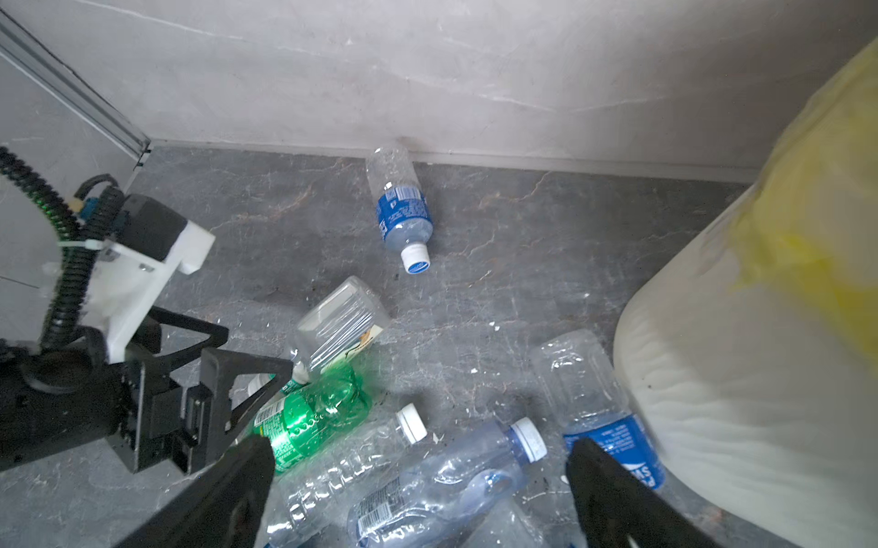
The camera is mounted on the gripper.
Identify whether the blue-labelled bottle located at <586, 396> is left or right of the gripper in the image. Right
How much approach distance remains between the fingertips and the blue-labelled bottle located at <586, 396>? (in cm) 12.6 centimetres
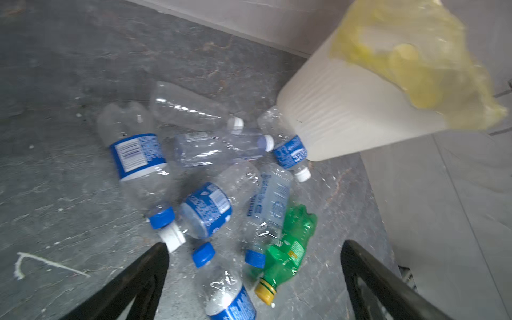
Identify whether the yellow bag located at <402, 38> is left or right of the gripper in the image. Right
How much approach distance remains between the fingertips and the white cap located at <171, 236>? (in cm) 9.7 centimetres
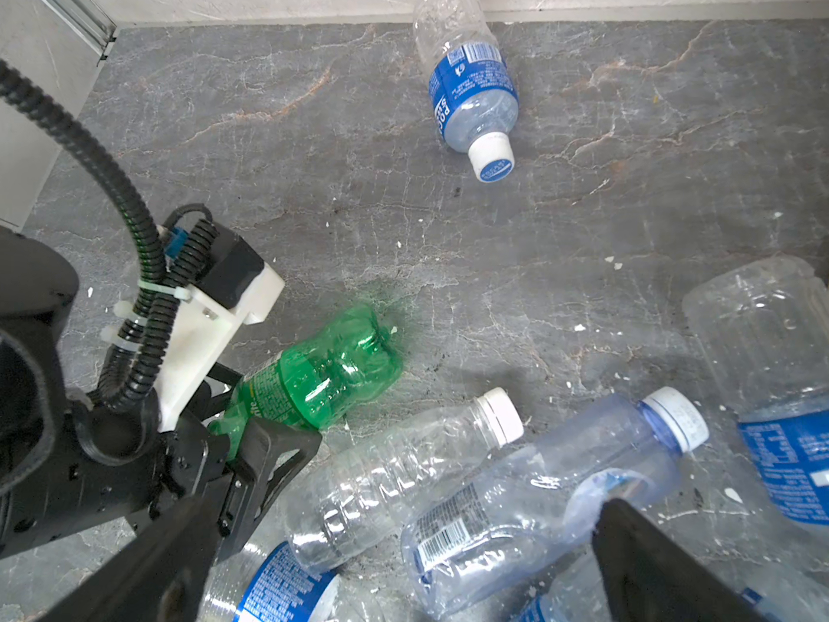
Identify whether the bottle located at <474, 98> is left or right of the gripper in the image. Right
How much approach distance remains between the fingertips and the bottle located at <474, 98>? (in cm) 25.3 centimetres
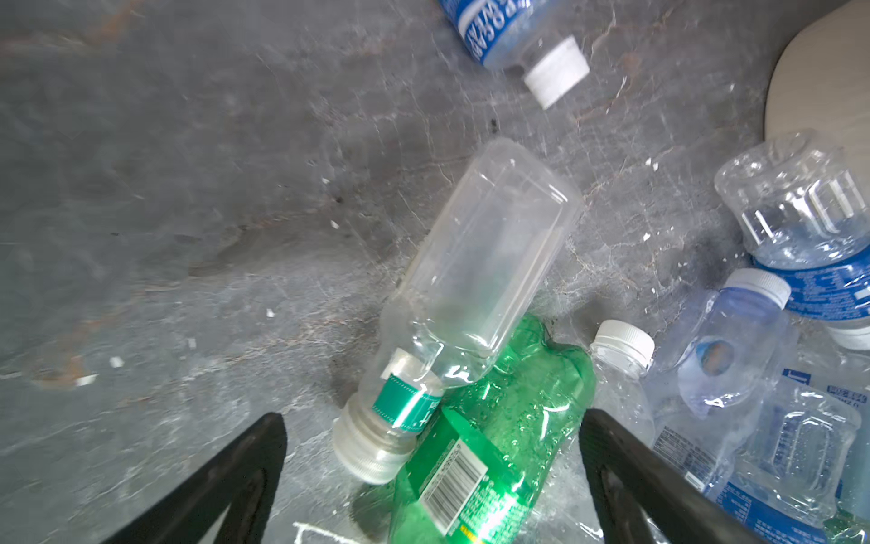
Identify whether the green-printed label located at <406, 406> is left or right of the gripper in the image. Left
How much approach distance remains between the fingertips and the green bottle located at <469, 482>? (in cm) 1.6 centimetres
